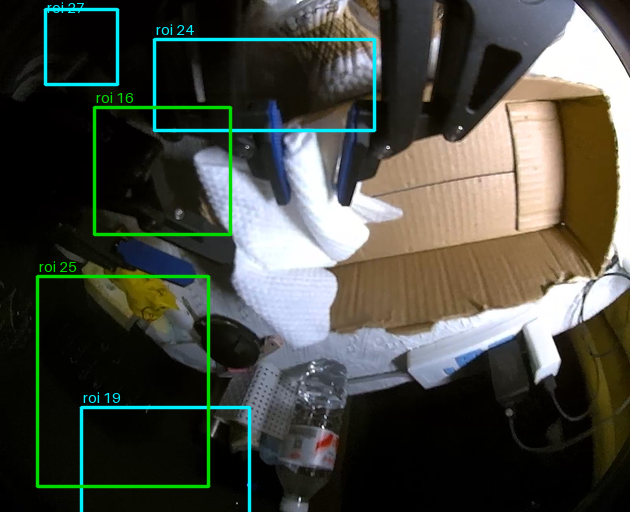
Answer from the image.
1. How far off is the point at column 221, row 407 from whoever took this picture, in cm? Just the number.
32.1
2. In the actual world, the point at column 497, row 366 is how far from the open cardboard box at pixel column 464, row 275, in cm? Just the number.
13.2
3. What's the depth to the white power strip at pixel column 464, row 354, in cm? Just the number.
21.8
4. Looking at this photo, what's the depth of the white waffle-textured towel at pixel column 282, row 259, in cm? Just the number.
14.7
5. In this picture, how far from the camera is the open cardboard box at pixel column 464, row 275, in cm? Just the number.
14.9
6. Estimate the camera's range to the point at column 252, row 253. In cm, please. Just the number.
13.6
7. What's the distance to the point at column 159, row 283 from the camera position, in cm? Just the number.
28.3
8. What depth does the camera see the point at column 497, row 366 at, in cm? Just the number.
17.8
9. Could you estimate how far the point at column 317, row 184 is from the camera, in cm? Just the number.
11.0
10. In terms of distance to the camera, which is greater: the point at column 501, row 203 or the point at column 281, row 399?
point at column 281, row 399
